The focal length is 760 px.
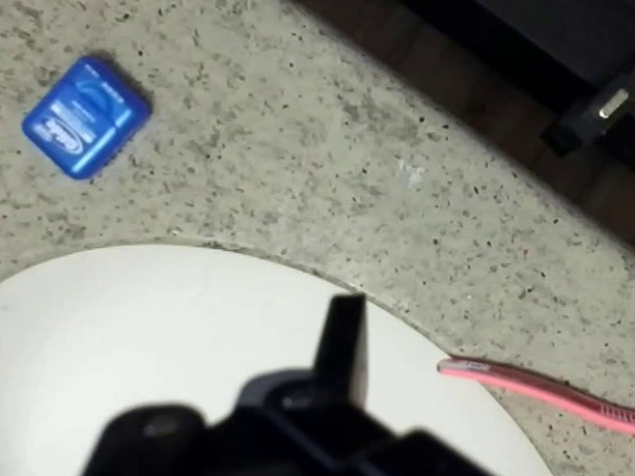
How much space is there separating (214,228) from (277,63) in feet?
0.291

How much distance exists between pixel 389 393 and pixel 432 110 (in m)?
0.157

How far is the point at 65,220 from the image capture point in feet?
1.335

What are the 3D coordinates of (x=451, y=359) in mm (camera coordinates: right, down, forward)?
(70, 64, 393)

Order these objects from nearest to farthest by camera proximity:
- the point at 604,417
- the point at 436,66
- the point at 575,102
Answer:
the point at 604,417 < the point at 575,102 < the point at 436,66

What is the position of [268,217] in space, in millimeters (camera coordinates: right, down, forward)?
(-24, -11, 393)

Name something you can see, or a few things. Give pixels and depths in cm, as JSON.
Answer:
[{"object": "speckled stone counter", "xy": [295, 172], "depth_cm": 38.8}, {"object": "pink-handled toothbrush", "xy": [619, 419], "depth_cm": 37.4}]

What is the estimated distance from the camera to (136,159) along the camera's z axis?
1.307ft

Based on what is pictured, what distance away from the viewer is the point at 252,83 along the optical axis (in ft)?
1.265

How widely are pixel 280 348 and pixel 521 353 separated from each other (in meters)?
0.128

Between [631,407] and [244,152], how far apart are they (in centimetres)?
23.8

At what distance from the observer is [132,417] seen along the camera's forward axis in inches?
4.44

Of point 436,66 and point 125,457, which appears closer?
point 125,457

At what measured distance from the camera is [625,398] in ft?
1.244

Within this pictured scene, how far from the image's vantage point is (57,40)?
0.397 meters

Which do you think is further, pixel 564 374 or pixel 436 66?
pixel 436 66

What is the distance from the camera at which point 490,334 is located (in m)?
0.385

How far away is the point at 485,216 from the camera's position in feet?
1.239
